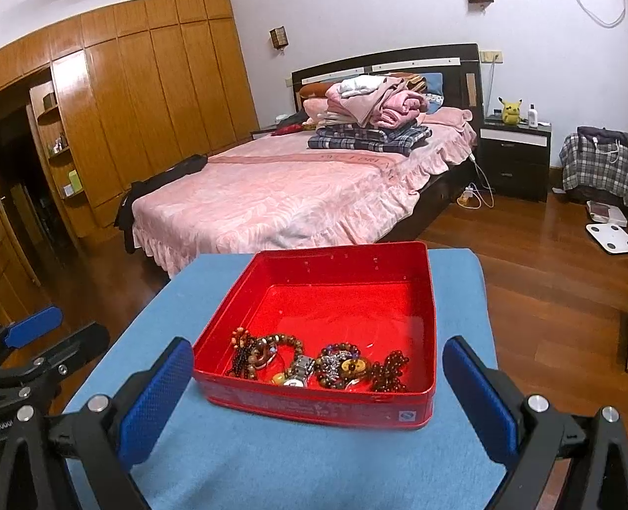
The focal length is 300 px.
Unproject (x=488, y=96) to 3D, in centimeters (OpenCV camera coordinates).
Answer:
(127.0, -116.4, 172.6)

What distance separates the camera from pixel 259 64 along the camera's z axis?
310.4cm

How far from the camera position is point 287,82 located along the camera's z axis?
2980 mm

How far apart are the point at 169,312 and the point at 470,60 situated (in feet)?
7.693

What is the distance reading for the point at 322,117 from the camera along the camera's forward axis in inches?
59.74

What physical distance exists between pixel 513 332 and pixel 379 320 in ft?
2.605

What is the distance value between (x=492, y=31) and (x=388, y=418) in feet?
7.874

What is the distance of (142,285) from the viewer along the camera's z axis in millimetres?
1787

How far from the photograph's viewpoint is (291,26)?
2506 mm

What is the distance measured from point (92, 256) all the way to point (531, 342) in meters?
3.439

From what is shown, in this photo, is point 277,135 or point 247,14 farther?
point 247,14

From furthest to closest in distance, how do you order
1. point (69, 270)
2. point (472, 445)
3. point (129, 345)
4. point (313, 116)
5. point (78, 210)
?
point (78, 210) → point (69, 270) → point (313, 116) → point (129, 345) → point (472, 445)

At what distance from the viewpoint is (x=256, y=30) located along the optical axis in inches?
111.07

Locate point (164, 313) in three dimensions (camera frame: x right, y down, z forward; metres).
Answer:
(-0.269, 0.105, 0.491)

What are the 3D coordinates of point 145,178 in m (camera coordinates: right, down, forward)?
(-1.836, -0.828, 2.863)

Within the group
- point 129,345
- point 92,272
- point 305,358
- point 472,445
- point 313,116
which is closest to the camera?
point 472,445

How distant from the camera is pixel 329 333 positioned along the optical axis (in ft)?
1.248

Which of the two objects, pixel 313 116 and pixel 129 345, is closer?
pixel 129 345

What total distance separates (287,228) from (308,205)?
0.117m

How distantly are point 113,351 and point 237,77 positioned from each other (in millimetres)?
3760

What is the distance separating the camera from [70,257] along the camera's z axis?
2.635 metres

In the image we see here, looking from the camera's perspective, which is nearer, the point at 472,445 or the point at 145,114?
the point at 472,445

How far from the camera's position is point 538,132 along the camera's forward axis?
1341mm
